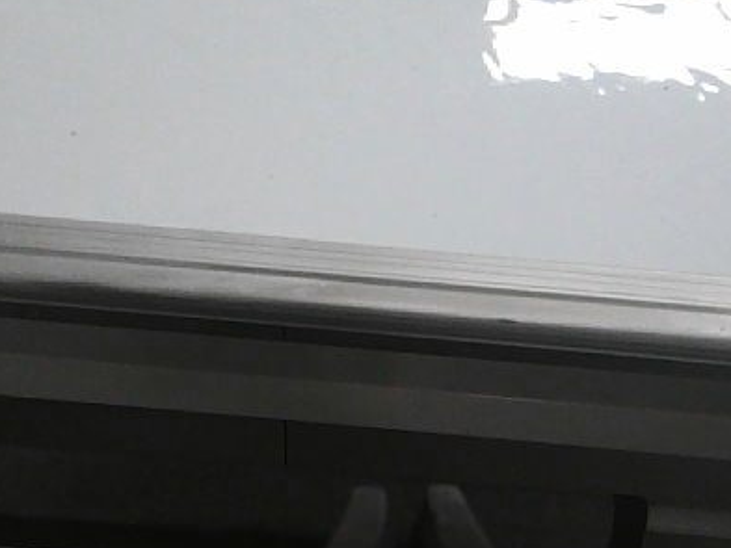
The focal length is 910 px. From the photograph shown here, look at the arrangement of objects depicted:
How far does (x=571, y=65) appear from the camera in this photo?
0.240 m

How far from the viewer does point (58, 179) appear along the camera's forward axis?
241 millimetres

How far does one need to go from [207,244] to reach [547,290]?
0.086 meters

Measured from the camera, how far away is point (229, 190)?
23.8 centimetres

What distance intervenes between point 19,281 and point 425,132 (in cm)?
10.7

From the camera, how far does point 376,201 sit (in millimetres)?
235

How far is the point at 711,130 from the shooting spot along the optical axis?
0.771 feet

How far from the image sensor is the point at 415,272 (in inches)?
8.96

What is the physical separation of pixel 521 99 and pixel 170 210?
0.095 meters

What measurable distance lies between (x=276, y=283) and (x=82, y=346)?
0.054 metres

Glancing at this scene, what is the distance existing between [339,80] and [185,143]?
0.043 meters

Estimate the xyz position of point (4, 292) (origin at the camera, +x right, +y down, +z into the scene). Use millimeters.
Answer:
(-87, 5, 227)

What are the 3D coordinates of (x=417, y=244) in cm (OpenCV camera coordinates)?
(1.3, -0.8, 23.3)

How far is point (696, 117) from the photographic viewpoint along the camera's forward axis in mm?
236

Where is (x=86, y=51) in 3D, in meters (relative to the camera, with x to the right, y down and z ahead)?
(-0.073, -0.058, 0.247)

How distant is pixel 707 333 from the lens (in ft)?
0.717

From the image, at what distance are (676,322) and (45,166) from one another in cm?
16.4

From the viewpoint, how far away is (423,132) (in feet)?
0.780
